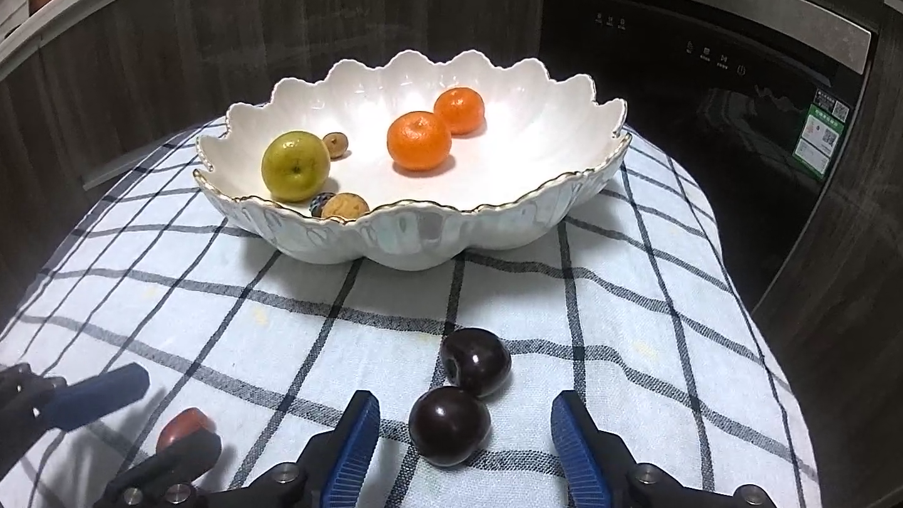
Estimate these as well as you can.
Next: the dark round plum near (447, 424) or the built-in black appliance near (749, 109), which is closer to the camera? dark round plum
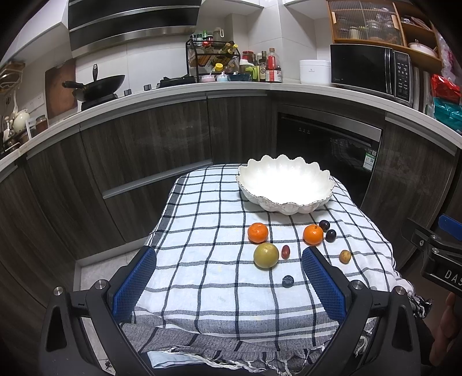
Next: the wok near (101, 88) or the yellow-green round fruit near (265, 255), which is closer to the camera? yellow-green round fruit
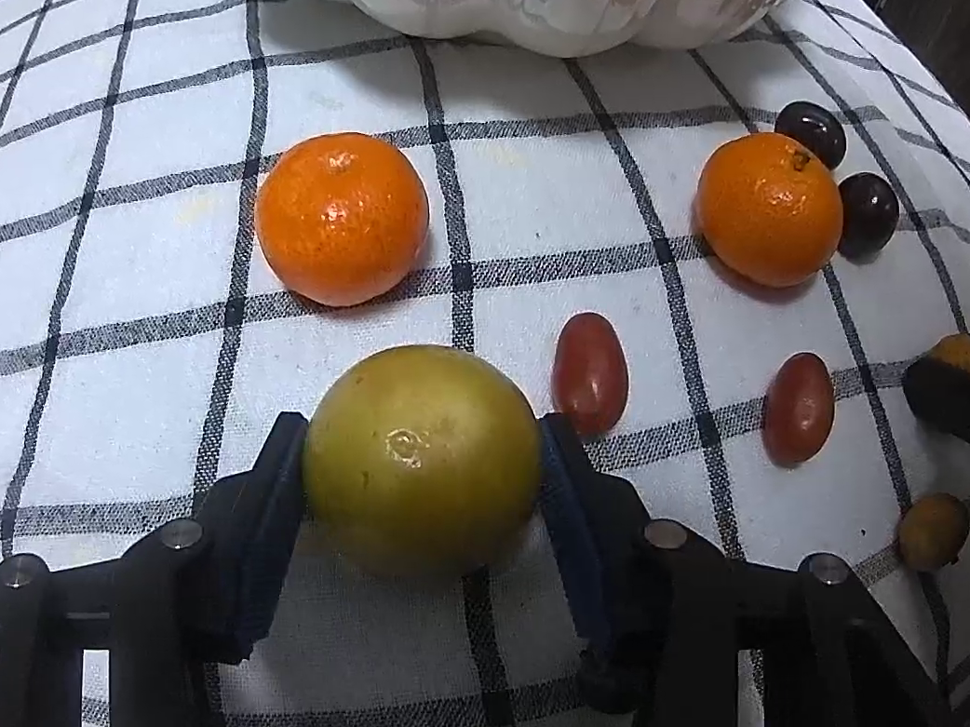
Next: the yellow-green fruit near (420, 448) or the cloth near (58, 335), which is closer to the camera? yellow-green fruit
